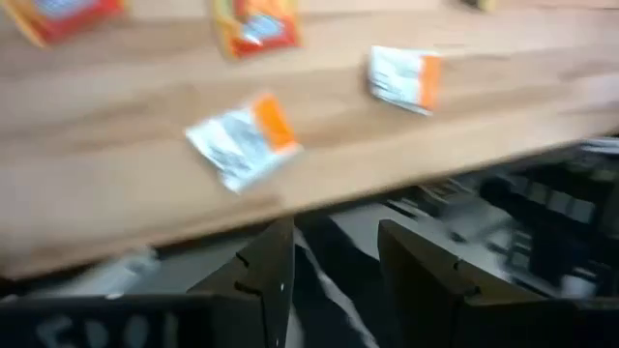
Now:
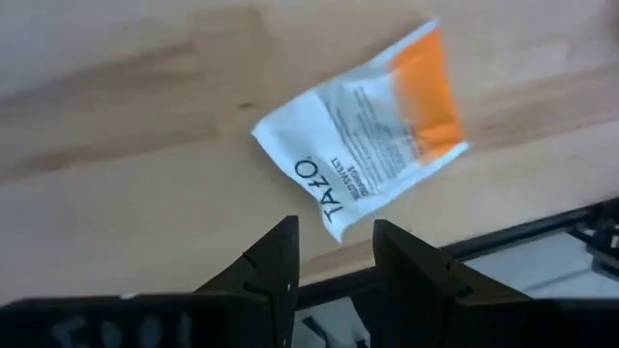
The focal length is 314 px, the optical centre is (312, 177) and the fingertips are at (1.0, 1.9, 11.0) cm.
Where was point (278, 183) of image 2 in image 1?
[198, 162]
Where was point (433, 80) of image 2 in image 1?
[274, 114]
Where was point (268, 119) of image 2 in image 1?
[194, 129]
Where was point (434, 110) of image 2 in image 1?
[278, 128]
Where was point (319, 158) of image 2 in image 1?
[221, 149]
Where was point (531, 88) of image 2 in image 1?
[328, 118]
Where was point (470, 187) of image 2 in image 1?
[311, 170]
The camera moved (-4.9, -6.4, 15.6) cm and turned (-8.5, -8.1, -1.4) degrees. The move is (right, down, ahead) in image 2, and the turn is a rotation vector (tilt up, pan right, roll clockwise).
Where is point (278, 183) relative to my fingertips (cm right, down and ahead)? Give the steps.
In image 1: (198, 162)
Lens distortion: small
With the camera's turn undone = (198, 162) rotated by (8.5, 8.1, 1.4) degrees = (246, 114)
Parallax in y = 114 - 183 = -69 px
Pixels from centre = 114 - 177 = -63 px
Depth = (focal length * move down - pixels from centre * move ahead) / parallax = (314 * (-6.4) - (-63) * 15.6) / (-69) = (-2009.6 - (-982.8)) / (-69) = -1026.8 / (-69) = 14.9 cm
Right of the camera = (x - centre x) * depth / focal length = (278 - 312) * 14.9 / 314 = -1.6 cm
Down from the camera = (y - centre y) * depth / focal length = (183 - 177) * 14.9 / 314 = 0.3 cm
From the fingertips = (right, down, depth) - fingertips = (-1.6, 0.3, 14.9) - (1.0, 1.9, 11.0) = (-2.6, -1.6, 3.9) cm
Between the fingers? no
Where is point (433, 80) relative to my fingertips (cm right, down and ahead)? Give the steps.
In image 1: (274, 114)
Lens distortion: small
With the camera's turn undone = (274, 114) rotated by (8.5, 8.1, 1.4) degrees = (320, 64)
Parallax in x = 320 - 433 = -113 px
Pixels from centre = 320 - 312 = 8 px
Depth = (focal length * move right - pixels from centre * move ahead) / parallax = (314 * (-4.9) - 8 * 15.6) / (-113) = (-1538.6 - 124.8) / (-113) = -1663.4 / (-113) = 14.7 cm
Right of the camera = (x - centre x) * depth / focal length = (433 - 312) * 14.7 / 314 = 5.7 cm
Down from the camera = (y - centre y) * depth / focal length = (80 - 177) * 14.7 / 314 = -4.5 cm
From the fingertips = (right, down, depth) - fingertips = (5.7, -4.5, 14.7) - (1.0, 1.9, 11.0) = (4.7, -6.4, 3.7) cm
Between the fingers? no
